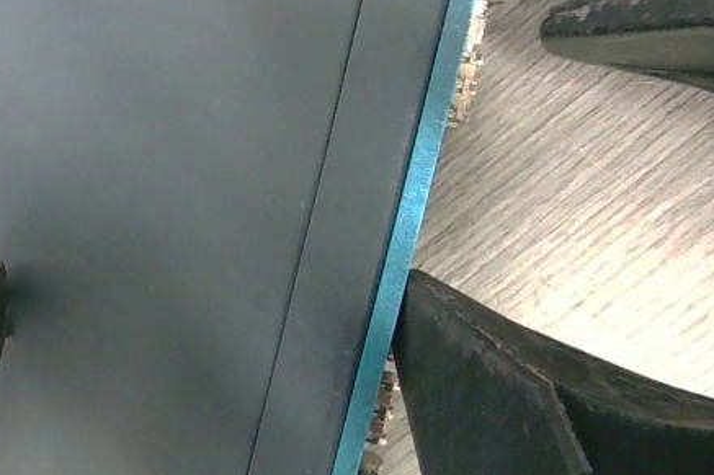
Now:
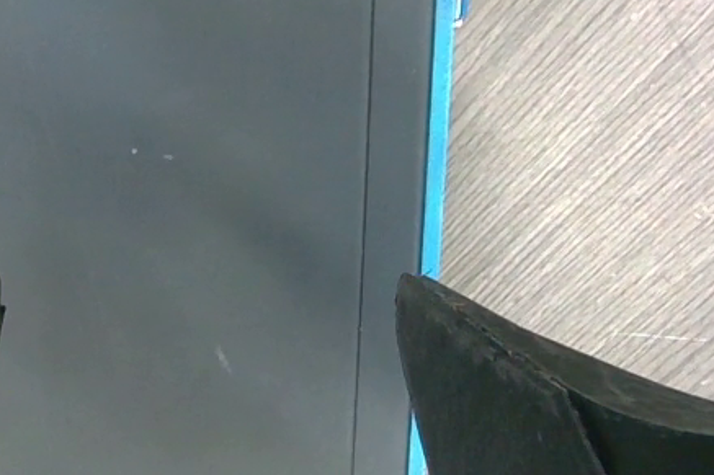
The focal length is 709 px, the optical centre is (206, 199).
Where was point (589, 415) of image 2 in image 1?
on the gripper
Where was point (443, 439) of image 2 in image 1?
on the gripper
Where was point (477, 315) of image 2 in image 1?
on the gripper
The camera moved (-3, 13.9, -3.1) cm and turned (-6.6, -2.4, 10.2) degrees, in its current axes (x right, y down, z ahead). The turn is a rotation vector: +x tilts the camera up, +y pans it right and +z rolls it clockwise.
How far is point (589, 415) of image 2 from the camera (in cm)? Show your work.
Same point in image 1: it moves with the camera, so can't triangulate
Depth by eye ≈ 7.5 cm
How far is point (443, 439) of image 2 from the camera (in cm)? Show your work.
Same point in image 1: it moves with the camera, so can't triangulate
Depth by eye ≈ 11.9 cm
